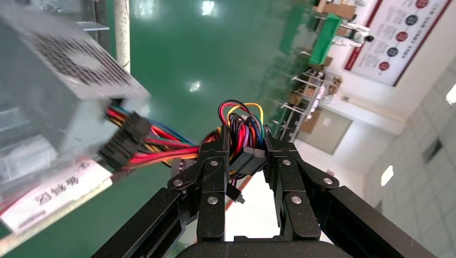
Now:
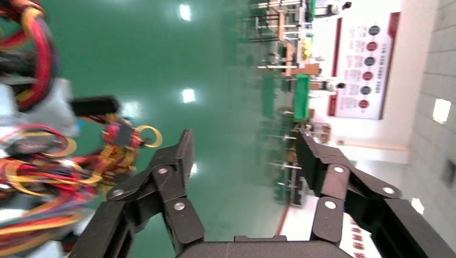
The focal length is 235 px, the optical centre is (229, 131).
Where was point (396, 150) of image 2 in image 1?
[395, 120]
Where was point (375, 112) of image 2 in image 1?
[392, 78]
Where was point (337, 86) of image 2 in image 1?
[365, 38]
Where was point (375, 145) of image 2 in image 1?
[377, 110]
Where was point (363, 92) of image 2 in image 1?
[389, 53]
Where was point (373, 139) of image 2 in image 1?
[378, 104]
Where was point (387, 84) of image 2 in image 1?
[418, 51]
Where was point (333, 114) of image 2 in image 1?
[349, 68]
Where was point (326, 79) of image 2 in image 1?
[356, 28]
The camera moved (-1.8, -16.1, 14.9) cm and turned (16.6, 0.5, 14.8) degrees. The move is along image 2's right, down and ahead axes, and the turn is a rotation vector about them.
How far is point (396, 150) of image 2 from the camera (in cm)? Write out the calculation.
In image 1: (395, 120)
Lens distortion: small
Corrected for the turn = (395, 120) rotated by (-16.6, -0.5, -14.8) degrees = (393, 146)
Parallax in y = 146 - 150 = -4 px, too small to triangulate
Estimated depth ~ 788.5 cm
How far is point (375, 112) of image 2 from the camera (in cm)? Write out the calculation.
In image 1: (392, 78)
Lens distortion: small
Corrected for the turn = (392, 78) rotated by (-16.6, -0.5, -14.8) degrees = (372, 109)
Parallax in x = 372 - 375 = -3 px, too small to triangulate
Estimated depth ~ 814.2 cm
